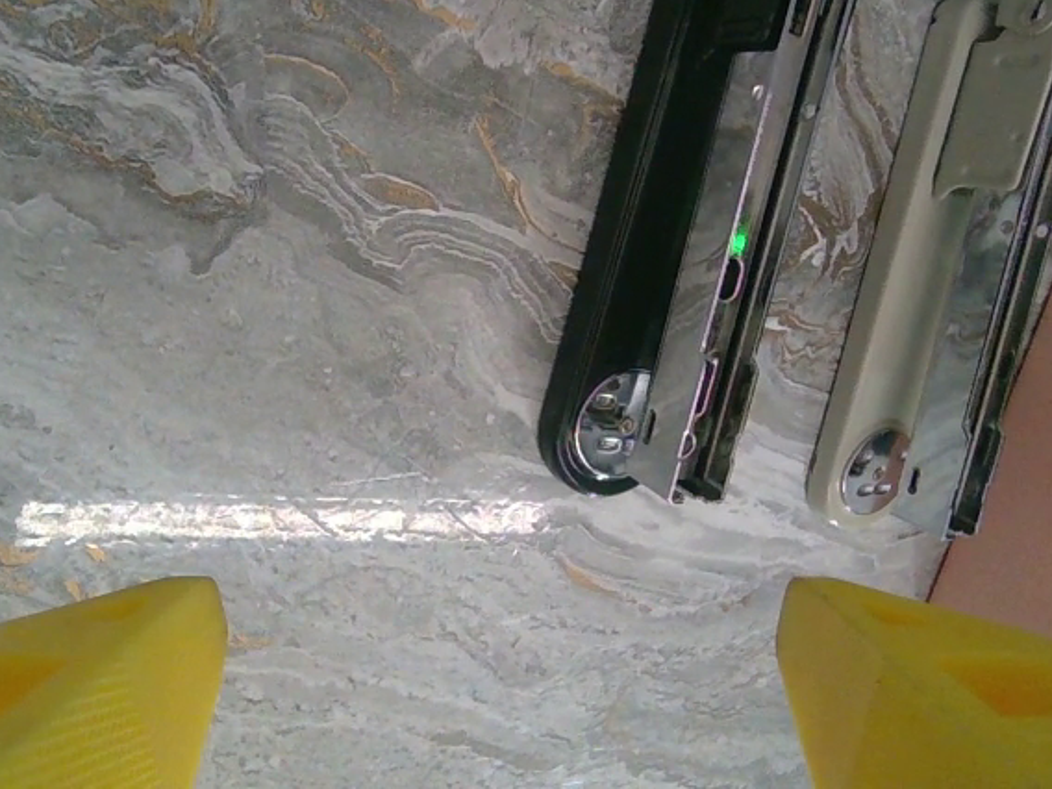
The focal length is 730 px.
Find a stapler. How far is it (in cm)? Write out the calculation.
Pixel: (649, 395)
Edge pixels: (610, 163), (791, 212)
Apparent span = sqrt((791 - 610)^2 + (212 - 163)^2) = 188 px
Actual span: about 4.0 cm
Depth = focal length * actual span / apparent span = 730 * 4.0 / 188 = 15.5 cm
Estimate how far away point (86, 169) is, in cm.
12.8
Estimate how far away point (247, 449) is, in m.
0.15
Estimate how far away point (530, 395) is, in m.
0.18
